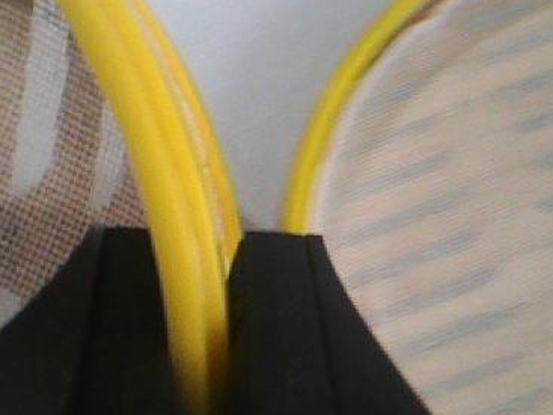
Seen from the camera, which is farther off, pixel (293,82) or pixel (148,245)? pixel (293,82)
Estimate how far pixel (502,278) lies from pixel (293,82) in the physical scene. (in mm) 105 mm
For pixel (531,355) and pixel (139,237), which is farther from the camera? pixel (531,355)
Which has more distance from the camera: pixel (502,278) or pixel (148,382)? pixel (502,278)
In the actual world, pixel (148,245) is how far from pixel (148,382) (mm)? 29 mm
